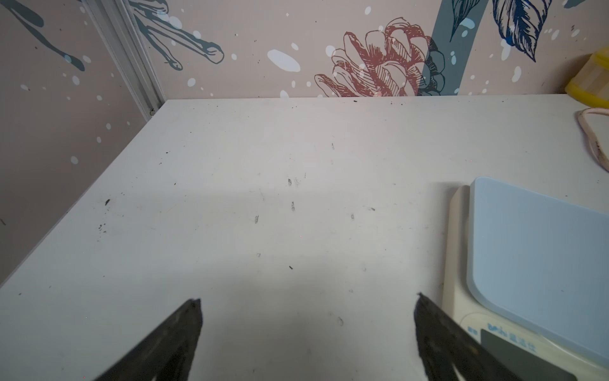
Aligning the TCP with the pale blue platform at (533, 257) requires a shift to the right.
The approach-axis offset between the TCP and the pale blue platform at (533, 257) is 2 in.
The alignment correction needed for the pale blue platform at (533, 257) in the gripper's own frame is 7 in right and 1 in down.
